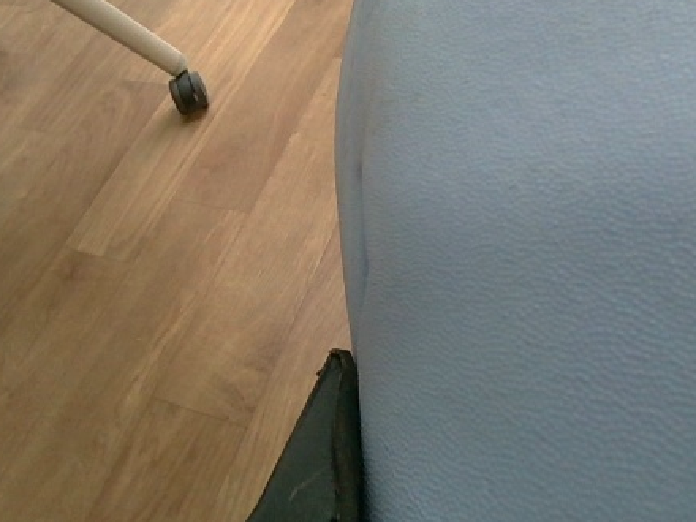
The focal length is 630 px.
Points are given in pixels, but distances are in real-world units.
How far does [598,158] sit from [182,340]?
0.632 metres

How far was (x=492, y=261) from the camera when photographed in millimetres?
67

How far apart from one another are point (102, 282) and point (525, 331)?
721mm

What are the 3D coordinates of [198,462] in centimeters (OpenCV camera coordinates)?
(-13.9, 18.7, 58.5)

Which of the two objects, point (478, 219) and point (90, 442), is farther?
point (90, 442)

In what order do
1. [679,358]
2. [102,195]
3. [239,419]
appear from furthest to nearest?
[102,195]
[239,419]
[679,358]

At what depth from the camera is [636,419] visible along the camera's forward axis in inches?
2.39

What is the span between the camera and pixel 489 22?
0.246 feet

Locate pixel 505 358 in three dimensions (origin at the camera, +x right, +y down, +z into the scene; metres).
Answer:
(0.016, 0.010, 0.065)

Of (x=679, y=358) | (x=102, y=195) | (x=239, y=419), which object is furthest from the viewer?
(x=102, y=195)

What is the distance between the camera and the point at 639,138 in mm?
64

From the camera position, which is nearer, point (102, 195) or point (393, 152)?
point (393, 152)

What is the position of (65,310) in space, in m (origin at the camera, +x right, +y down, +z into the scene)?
(-0.323, 0.057, 0.704)

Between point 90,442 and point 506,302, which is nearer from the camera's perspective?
point 506,302

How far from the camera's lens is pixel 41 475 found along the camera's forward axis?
603 millimetres

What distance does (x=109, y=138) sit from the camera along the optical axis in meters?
0.861

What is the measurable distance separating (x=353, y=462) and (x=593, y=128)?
41 millimetres

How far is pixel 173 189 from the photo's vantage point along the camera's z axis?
782 mm

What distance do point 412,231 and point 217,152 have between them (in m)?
0.768

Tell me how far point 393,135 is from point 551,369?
31 mm

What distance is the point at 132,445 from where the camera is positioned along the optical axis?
60.4 centimetres

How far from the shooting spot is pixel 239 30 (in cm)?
93.3
